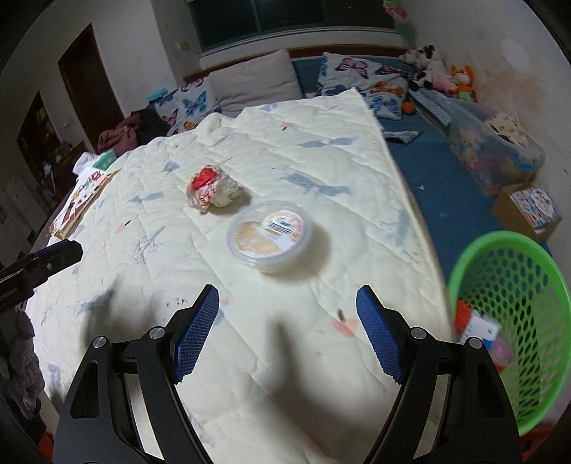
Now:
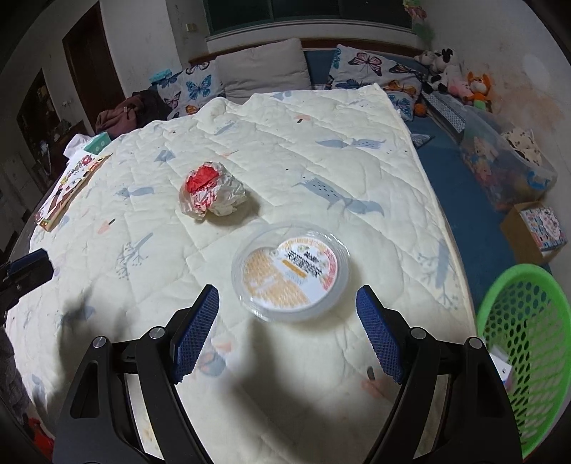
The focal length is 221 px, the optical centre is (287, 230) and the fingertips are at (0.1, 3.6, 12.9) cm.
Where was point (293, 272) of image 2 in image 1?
[271, 233]
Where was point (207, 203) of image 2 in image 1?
[209, 195]
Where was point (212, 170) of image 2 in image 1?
[212, 171]
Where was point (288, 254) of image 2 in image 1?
[269, 225]
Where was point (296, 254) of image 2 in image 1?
[275, 224]
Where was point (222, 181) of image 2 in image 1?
[219, 178]
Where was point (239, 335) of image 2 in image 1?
[234, 291]
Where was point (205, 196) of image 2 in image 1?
[207, 190]
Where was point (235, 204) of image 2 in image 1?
[231, 196]
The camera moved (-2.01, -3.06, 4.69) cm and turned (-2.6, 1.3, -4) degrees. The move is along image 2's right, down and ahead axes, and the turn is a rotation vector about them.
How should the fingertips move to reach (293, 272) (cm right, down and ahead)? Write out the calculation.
Same point in image 1: (271, 233)
Lens distortion: small
Corrected for the turn = (271, 233) rotated by (2.6, -1.3, 4) degrees = (266, 222)
Disparity in y = 222 - 272 = -50 px
Pixels from centre = 222 - 230 = -8 px
Depth = (focal length * move down - pixels from centre * move ahead) / disparity = (221 * (-3.06) - (-8) * 4.69) / (-50) = (-676.26 - (-37.52)) / (-50) = -638.74 / (-50) = 12.8 cm
Right of the camera = (x - centre x) * depth / focal length = (293 - 287) * 12.8 / 221 = 0.3 cm
Down from the camera = (y - centre y) * depth / focal length = (272 - 230) * 12.8 / 221 = 2.4 cm
Offset = (right, down, depth) - fingertips = (0.3, 2.4, 12.8) - (0.1, 3.6, 12.9) = (0.2, -1.2, -0.1) cm
Between the fingers? maybe
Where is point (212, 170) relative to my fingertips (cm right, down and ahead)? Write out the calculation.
Same point in image 1: (212, 171)
Lens distortion: too large to triangulate
Estimated depth ~ 17.8 cm
Right of the camera ~ -6.4 cm
Down from the camera ~ -5.1 cm
Offset = (right, down, depth) - fingertips = (-6.4, -5.1, 17.8) - (0.1, 3.6, 12.9) = (-6.5, -8.7, 4.9) cm
Between the fingers? no
